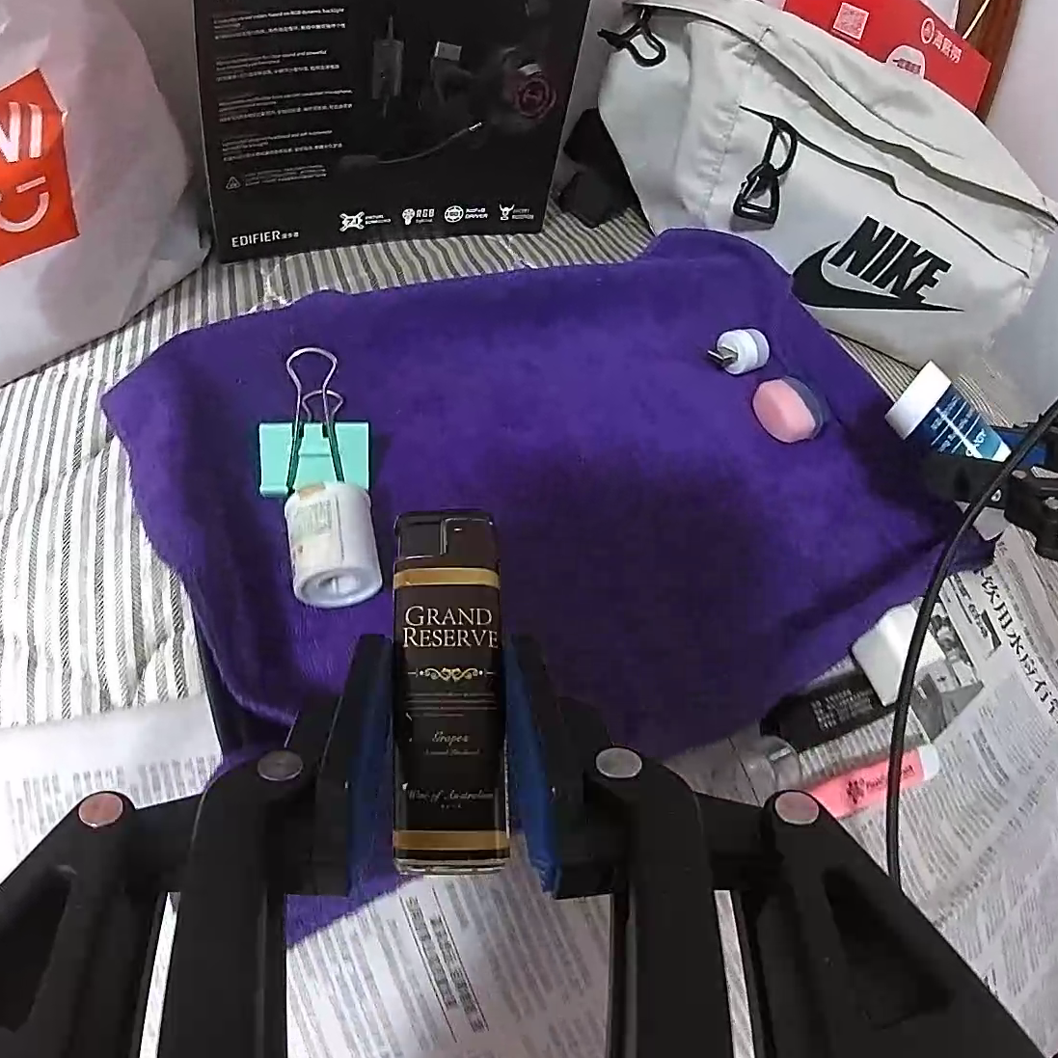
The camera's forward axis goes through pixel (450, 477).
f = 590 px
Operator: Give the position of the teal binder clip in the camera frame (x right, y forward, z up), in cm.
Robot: (-5.1, 21.5, 1.8)
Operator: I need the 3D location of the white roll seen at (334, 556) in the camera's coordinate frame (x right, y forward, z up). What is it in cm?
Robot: (-3.4, 17.8, -1.7)
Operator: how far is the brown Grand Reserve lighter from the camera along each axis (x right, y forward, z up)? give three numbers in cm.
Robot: (0.1, 10.6, -5.2)
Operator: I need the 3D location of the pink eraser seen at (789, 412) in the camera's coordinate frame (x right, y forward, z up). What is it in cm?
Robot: (16.9, 25.4, 4.4)
